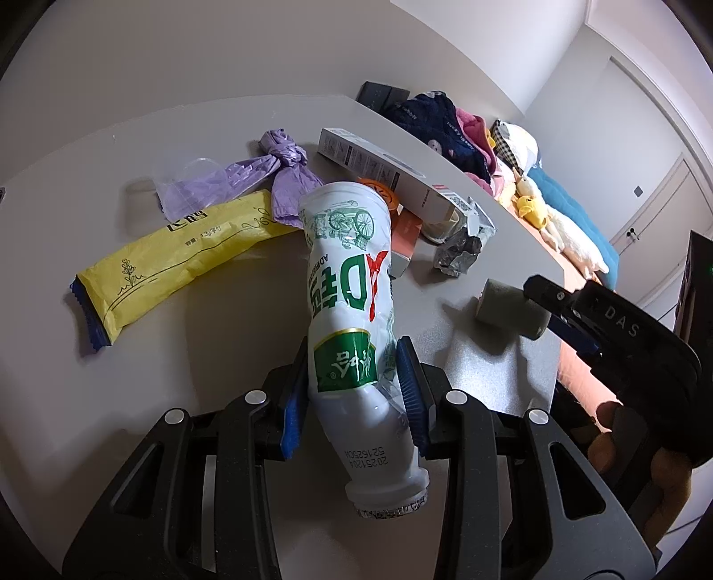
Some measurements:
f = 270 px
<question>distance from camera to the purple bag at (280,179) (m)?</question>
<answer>That's 0.179 m.</answer>
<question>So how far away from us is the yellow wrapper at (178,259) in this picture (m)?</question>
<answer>0.110 m or so.</answer>
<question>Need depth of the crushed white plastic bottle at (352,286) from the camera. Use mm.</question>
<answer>Its depth is about 99 mm.</answer>
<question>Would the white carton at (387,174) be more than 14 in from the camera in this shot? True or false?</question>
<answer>false</answer>
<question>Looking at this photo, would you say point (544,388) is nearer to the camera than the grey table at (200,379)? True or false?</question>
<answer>false</answer>
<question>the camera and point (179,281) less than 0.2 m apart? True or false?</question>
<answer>true</answer>
